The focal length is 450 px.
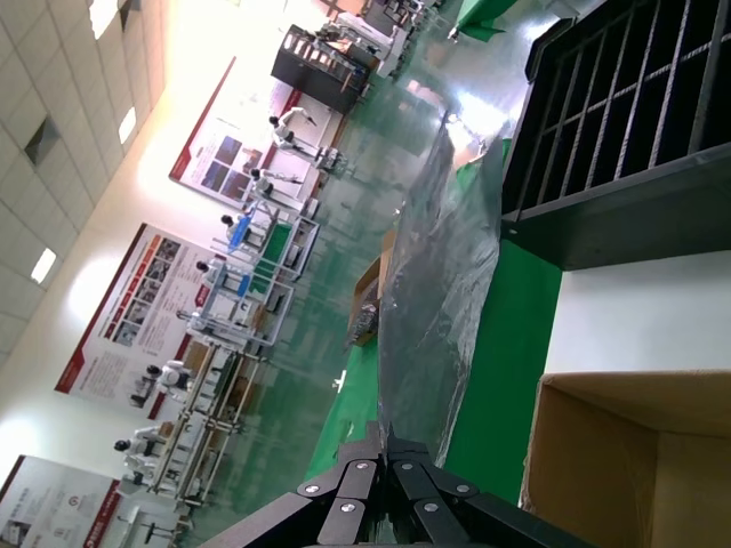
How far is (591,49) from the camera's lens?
2.008 feet

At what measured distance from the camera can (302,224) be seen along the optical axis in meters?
7.061

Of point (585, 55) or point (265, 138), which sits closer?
point (585, 55)

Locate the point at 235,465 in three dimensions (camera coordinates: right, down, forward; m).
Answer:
(-1.617, 2.468, 5.695)

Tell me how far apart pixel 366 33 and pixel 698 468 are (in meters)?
6.612

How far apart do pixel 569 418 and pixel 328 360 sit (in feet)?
12.854

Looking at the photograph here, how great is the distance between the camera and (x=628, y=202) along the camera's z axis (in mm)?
441

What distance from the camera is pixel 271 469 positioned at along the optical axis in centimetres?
438.7

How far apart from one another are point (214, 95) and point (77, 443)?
567.9cm

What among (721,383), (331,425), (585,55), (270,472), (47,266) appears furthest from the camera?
(47,266)

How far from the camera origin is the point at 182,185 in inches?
279.38

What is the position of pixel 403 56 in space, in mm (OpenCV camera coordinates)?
(586, -3060, 6328)

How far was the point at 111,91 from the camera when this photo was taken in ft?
18.925

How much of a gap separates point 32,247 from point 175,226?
6.343 ft

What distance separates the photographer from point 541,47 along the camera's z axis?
0.677 meters

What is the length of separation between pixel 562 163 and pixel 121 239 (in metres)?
7.323

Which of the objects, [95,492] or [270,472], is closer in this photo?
[270,472]

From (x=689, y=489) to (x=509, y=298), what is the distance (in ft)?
1.858

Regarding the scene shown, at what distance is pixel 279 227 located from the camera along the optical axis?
670.7 cm

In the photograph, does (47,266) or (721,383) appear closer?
(721,383)

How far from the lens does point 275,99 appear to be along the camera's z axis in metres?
7.638

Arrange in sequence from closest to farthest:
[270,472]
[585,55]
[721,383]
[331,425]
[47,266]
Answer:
[721,383], [585,55], [331,425], [270,472], [47,266]

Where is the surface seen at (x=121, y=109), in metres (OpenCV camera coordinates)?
(-3.373, -2.286, 6.222)
